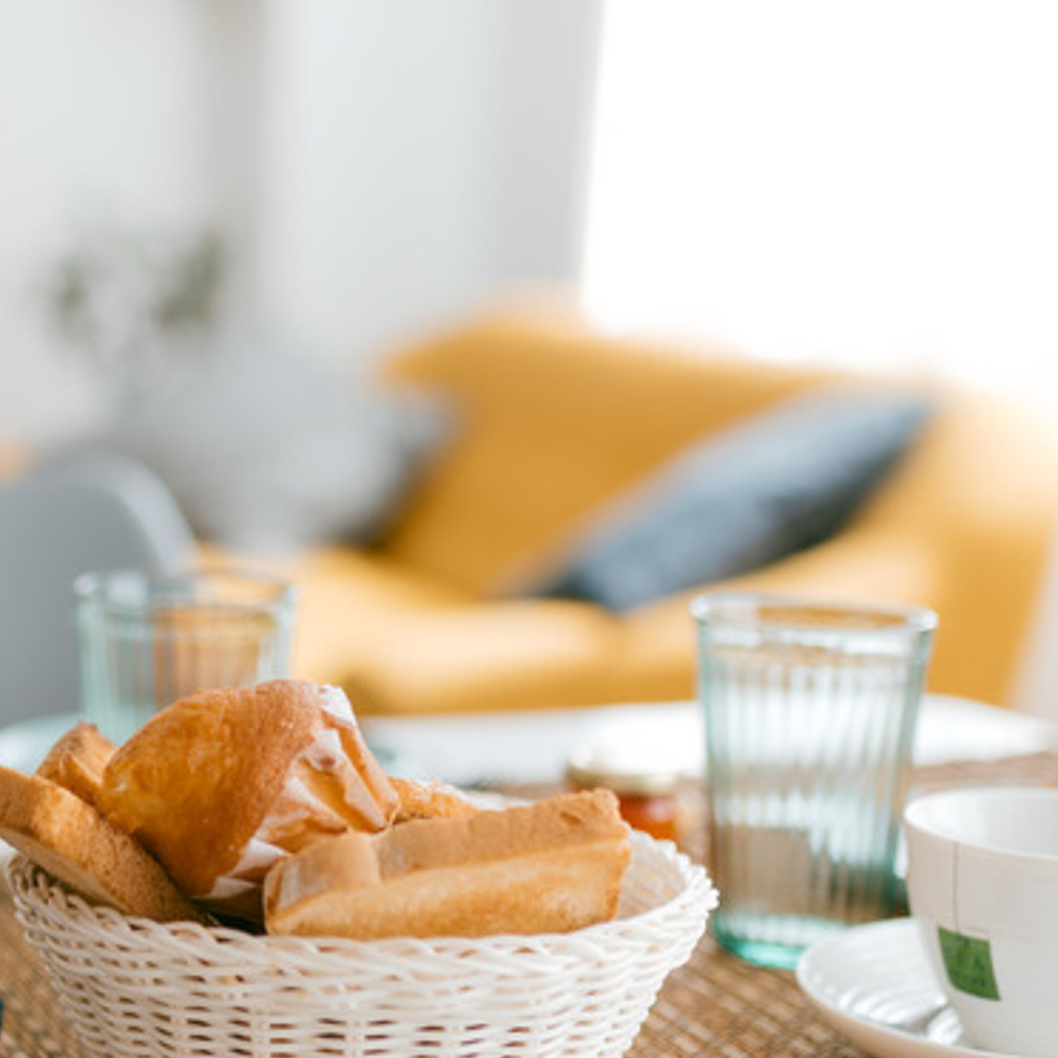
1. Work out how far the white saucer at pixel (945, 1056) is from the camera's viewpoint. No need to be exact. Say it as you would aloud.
ninety-nine centimetres
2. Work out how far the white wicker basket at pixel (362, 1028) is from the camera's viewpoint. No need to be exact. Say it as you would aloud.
ninety-one centimetres
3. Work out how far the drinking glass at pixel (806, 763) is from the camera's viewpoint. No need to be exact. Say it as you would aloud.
one hundred fifteen centimetres
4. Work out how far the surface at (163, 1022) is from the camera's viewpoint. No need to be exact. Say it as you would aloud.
ninety-three centimetres
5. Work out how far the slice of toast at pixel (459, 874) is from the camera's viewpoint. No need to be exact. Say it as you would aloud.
ninety-two centimetres
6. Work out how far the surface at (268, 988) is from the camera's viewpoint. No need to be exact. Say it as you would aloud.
ninety-one centimetres
